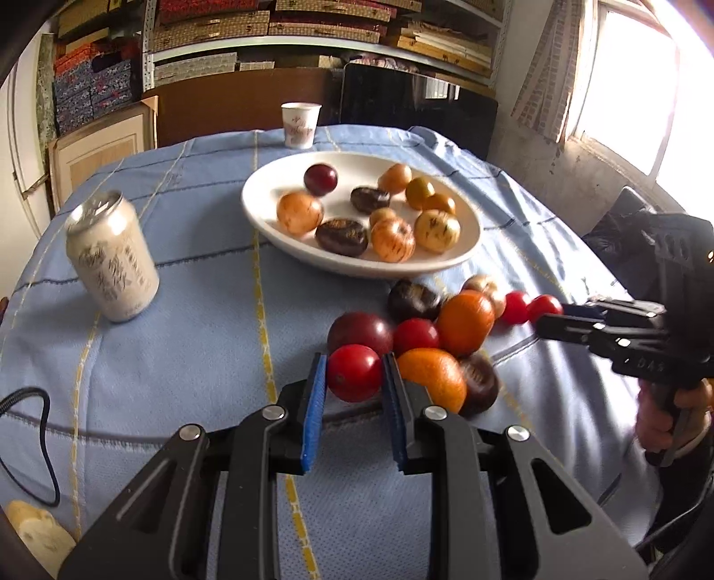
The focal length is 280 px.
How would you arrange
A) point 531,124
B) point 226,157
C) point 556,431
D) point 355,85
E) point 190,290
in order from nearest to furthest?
point 556,431 < point 190,290 < point 226,157 < point 355,85 < point 531,124

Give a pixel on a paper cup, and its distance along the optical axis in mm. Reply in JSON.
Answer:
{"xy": [300, 124], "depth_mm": 416}

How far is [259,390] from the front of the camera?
0.15 metres

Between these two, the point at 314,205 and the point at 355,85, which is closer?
the point at 314,205

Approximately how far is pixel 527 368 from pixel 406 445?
178 millimetres

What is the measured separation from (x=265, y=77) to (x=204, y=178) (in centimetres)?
97.5

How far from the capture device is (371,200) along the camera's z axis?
0.28m

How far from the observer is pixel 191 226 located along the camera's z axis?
10.02 inches

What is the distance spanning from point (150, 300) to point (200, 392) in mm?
93

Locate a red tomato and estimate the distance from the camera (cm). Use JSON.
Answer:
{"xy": [354, 373], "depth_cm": 10.9}

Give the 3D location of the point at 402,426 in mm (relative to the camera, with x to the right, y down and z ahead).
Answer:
(14, 37, 71)

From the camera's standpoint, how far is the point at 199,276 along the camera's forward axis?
0.21 meters

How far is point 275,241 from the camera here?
0.20 meters

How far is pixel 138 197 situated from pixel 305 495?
0.42 metres

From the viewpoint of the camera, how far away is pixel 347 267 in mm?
190

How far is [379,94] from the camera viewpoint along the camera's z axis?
103.1cm

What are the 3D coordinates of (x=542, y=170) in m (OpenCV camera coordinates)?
(1.077, -0.705, 1.170)

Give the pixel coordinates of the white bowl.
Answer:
(268, 223)

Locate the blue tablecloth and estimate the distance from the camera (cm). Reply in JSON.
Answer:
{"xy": [201, 348], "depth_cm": 16.6}

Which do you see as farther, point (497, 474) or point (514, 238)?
point (514, 238)

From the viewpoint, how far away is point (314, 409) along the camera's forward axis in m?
0.08
